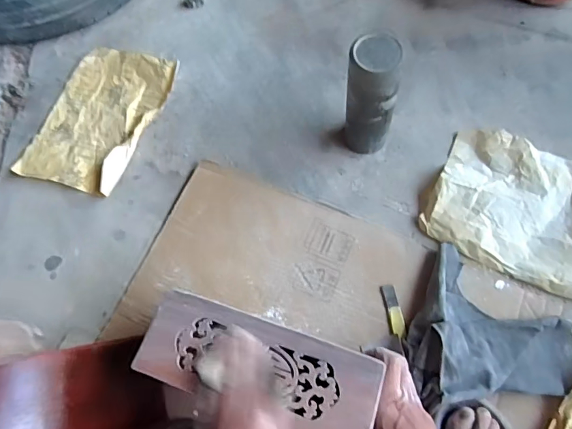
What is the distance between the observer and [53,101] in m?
0.77

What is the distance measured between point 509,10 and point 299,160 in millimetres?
496

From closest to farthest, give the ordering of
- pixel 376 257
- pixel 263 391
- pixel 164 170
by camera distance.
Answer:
1. pixel 263 391
2. pixel 376 257
3. pixel 164 170

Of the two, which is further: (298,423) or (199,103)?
(199,103)

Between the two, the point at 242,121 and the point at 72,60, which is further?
the point at 72,60

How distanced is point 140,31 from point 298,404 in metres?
0.70

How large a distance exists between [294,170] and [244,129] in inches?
4.52

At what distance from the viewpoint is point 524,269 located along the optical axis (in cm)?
59.3

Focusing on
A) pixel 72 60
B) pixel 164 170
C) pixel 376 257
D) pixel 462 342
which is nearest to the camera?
pixel 462 342

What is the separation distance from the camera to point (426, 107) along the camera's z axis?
0.68 metres

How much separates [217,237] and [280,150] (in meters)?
0.17

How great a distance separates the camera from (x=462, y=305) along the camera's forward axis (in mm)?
577

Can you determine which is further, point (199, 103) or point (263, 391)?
point (199, 103)

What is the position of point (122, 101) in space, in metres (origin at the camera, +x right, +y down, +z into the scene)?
(-0.282, -0.199, 0.746)

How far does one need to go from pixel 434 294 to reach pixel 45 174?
623 mm

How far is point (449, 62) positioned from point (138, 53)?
21.88 inches

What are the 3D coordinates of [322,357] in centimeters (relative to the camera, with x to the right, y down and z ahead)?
(4.1, 15.1, 47.4)

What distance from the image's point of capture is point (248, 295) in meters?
0.62

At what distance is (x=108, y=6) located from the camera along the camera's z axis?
786 millimetres

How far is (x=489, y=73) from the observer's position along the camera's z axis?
0.70 meters

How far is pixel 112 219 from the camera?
679 millimetres

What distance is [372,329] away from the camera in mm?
589

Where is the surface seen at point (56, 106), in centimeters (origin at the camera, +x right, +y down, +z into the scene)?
(-40.1, -19.3, 75.9)
